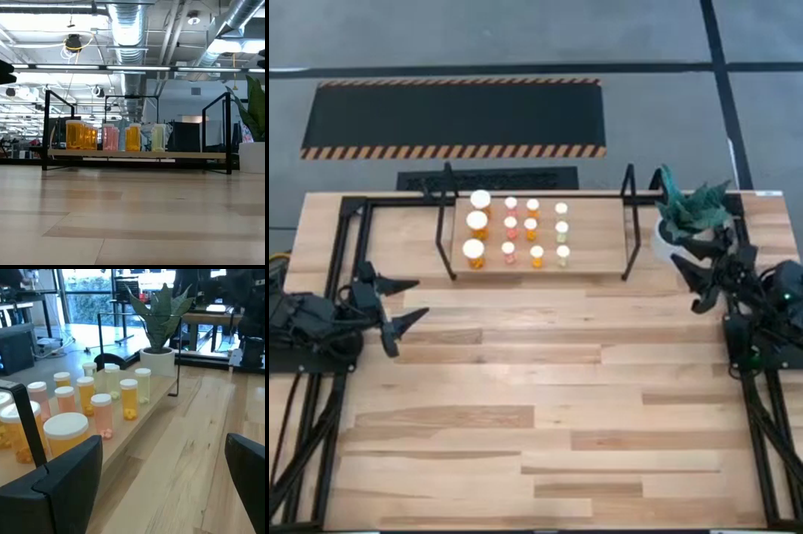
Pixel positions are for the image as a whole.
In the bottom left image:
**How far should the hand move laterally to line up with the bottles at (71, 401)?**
Left 0.113 meters

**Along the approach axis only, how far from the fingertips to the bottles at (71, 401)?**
0.225 meters

